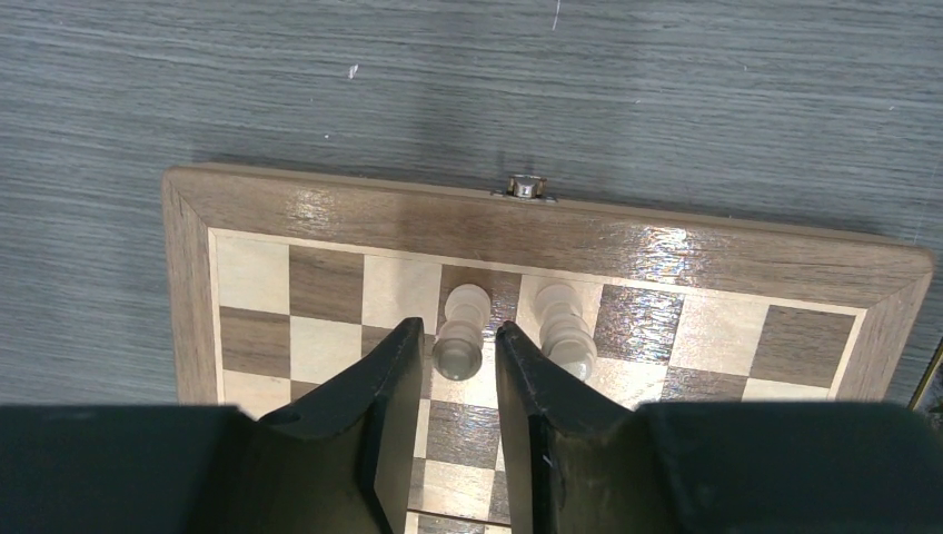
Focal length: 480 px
Are the gripper fingertips closer than 4 centimeters to the board located at [303, 292]?
=> No
